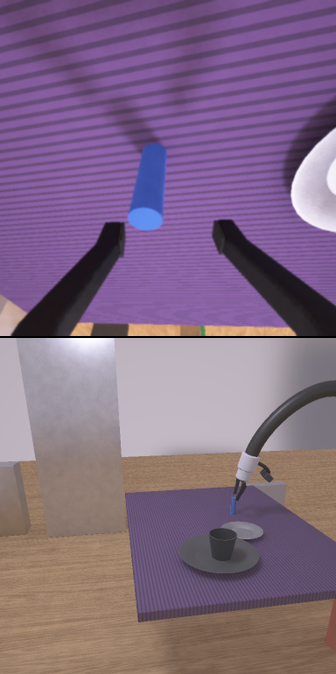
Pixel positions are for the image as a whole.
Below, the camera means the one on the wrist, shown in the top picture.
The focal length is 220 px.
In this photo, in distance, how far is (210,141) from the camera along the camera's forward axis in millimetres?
186

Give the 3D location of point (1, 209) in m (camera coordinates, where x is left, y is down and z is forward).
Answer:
(0.203, 0.050, 0.251)

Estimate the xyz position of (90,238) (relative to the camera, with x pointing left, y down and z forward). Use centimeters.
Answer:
(10.4, 9.3, 28.1)

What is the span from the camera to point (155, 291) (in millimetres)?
371

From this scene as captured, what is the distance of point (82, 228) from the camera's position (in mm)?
268

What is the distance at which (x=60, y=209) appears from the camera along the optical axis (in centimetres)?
24.7

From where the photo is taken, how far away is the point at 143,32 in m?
0.138

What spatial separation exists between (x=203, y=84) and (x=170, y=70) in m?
0.026

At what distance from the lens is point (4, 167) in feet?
0.689

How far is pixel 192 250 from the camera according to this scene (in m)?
0.289

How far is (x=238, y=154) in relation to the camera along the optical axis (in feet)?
0.635

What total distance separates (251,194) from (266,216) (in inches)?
1.53

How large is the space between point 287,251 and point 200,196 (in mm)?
148

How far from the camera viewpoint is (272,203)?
0.230 metres

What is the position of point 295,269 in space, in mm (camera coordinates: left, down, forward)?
(-170, 137, 306)
